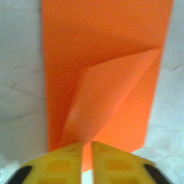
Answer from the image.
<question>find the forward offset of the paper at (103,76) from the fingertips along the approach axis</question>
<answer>0.024 m</answer>
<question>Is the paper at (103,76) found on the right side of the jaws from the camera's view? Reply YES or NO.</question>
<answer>YES</answer>
